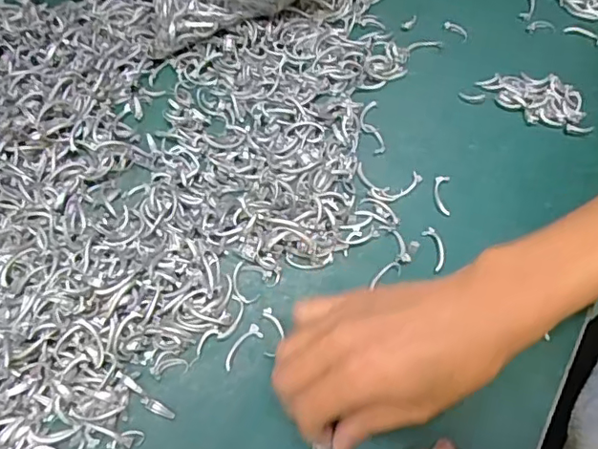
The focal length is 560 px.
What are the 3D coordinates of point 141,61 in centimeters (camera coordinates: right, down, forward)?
(-12.5, -13.0, 44.9)

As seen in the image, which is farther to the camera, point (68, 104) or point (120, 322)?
point (68, 104)

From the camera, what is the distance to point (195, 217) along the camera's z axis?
0.375 m

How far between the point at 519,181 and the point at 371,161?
101 millimetres

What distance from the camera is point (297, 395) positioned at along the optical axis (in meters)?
0.272

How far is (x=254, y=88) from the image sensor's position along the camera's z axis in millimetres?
430

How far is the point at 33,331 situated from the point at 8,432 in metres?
0.055

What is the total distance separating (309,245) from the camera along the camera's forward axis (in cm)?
35.8

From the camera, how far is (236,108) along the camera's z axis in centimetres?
42.6

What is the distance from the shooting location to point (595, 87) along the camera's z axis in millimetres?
420

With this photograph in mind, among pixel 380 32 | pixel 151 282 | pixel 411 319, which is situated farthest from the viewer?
pixel 380 32

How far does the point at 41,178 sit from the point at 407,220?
0.828ft

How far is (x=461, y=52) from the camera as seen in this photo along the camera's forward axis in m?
0.447

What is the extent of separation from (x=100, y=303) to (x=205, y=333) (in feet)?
0.212

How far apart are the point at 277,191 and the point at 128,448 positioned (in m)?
0.181

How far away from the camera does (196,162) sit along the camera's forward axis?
15.69 inches

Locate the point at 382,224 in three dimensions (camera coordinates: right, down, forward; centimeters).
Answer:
(5.5, 0.0, 36.9)

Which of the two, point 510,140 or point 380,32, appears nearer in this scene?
point 510,140

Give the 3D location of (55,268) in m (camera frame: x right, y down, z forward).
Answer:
(-0.151, 0.028, 0.350)

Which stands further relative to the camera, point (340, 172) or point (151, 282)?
point (340, 172)

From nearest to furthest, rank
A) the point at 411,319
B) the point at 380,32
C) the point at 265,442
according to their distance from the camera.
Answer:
the point at 411,319
the point at 265,442
the point at 380,32

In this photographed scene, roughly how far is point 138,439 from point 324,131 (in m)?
0.236

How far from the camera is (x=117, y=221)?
37.3 centimetres
